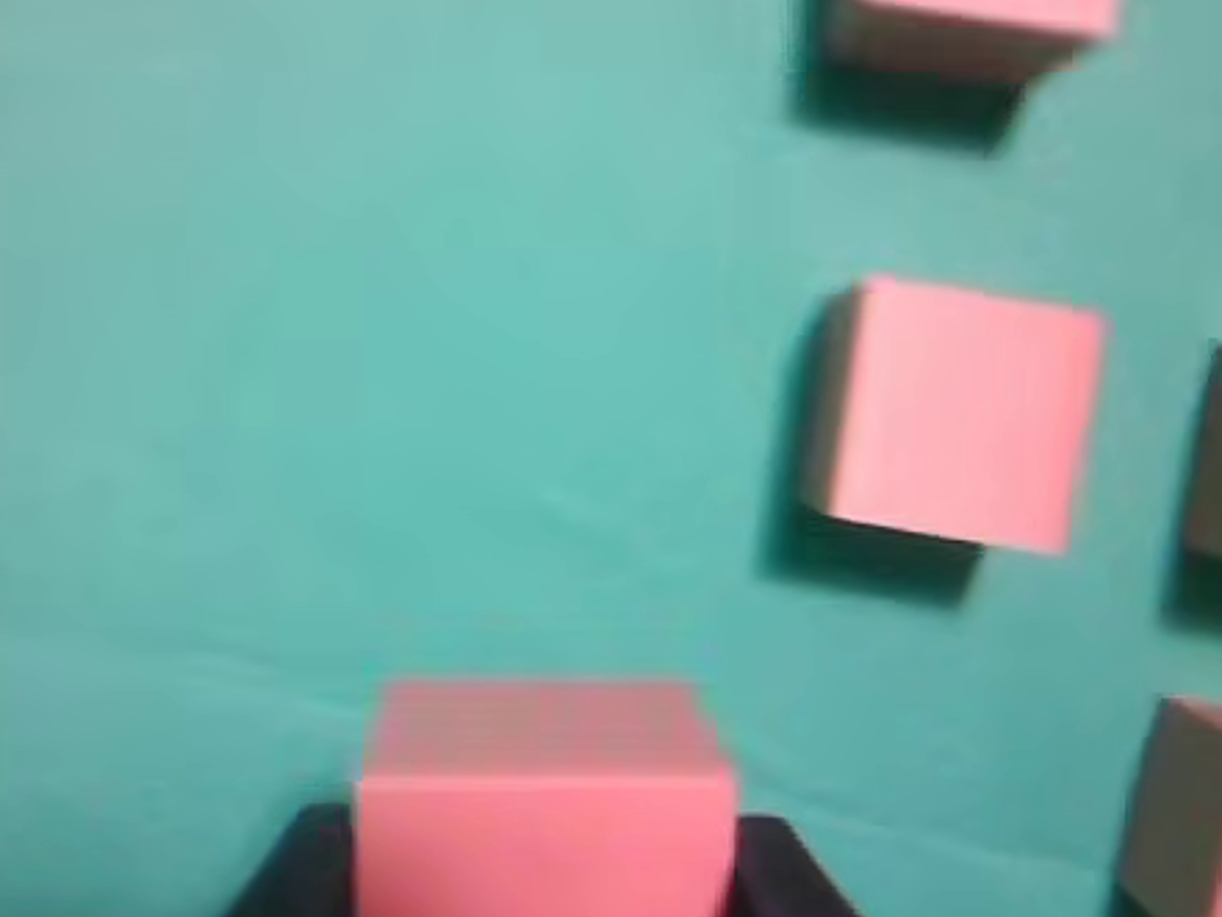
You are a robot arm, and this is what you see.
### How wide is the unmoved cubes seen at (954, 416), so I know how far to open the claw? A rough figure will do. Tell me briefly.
Close to 36 millimetres.

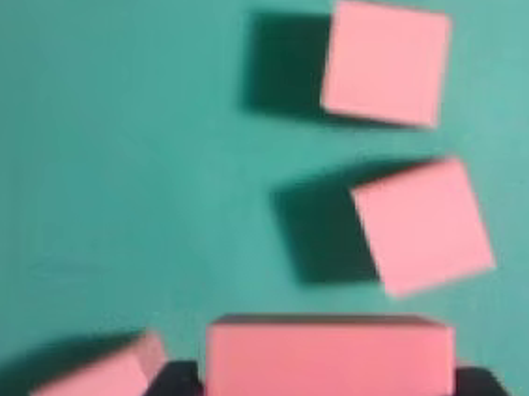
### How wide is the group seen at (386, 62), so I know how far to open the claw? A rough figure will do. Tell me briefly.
Close to 31 millimetres.

